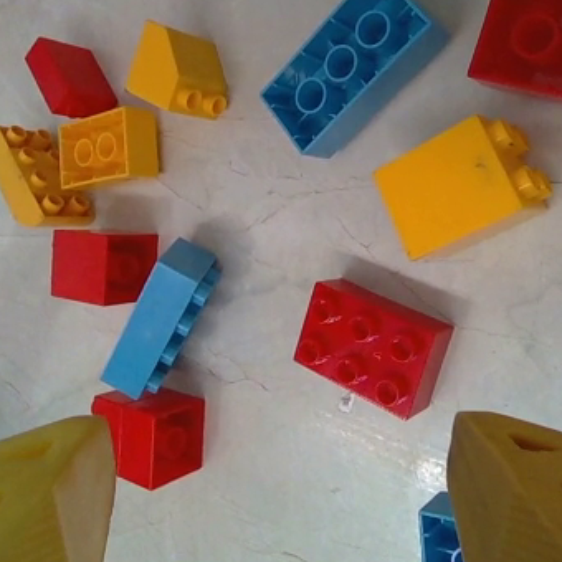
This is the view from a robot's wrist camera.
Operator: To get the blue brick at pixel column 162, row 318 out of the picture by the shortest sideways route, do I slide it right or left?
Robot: left
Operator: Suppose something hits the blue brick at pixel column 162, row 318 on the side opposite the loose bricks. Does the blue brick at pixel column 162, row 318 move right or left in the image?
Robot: right
